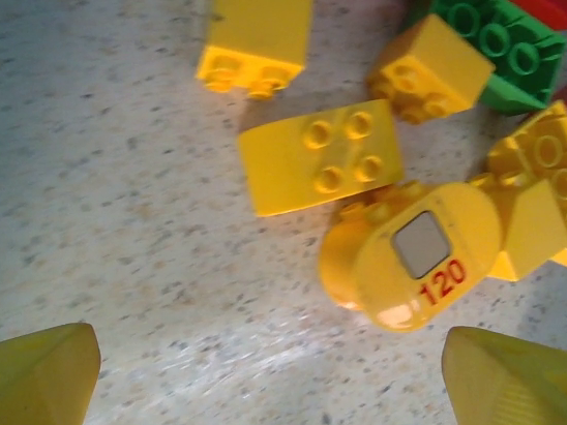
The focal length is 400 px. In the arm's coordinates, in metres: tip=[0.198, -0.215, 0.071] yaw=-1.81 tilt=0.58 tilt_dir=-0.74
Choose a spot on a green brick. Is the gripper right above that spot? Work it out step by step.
Green brick: pixel (525, 50)
Spot straight below the gripper: (222, 295)
Offset right in the picture ~ 0.120 m
Offset up in the picture ~ 0.097 m
Picture right, in the arm's axes = (cos(yaw), sin(yaw)) = (cos(-1.81), sin(-1.81)) = (-0.237, -0.972)
Picture up, in the arm's axes = (-sin(yaw), cos(yaw)) = (0.972, -0.237)
Move = offset right * picture right + offset up * picture up = 0.120 * (-0.237, -0.972) + 0.097 * (0.972, -0.237) = (0.066, -0.140) m
New position = tip + move = (0.198, -0.215) + (0.066, -0.140) = (0.264, -0.355) m
Distance to move = sqrt(0.066**2 + (-0.140)**2) = 0.155 m
Lined up (within 0.02 m)? 0.155 >= 0.02, so no
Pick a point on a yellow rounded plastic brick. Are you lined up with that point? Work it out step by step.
Yellow rounded plastic brick: pixel (403, 254)
Spot straight below the gripper: (222, 295)
Offset right in the picture ~ 0.056 m
Offset up in the picture ~ 0.017 m
Picture right, in the arm's axes = (cos(yaw), sin(yaw)) = (cos(-1.81), sin(-1.81)) = (-0.237, -0.972)
Picture up, in the arm's axes = (-sin(yaw), cos(yaw)) = (0.972, -0.237)
Move = offset right * picture right + offset up * picture up = 0.056 * (-0.237, -0.972) + 0.017 * (0.972, -0.237) = (0.003, -0.058) m
New position = tip + move = (0.198, -0.215) + (0.003, -0.058) = (0.201, -0.273) m
Distance to move = sqrt(0.003**2 + (-0.058)**2) = 0.058 m
Lined up (within 0.02 m)? 0.058 >= 0.02, so no
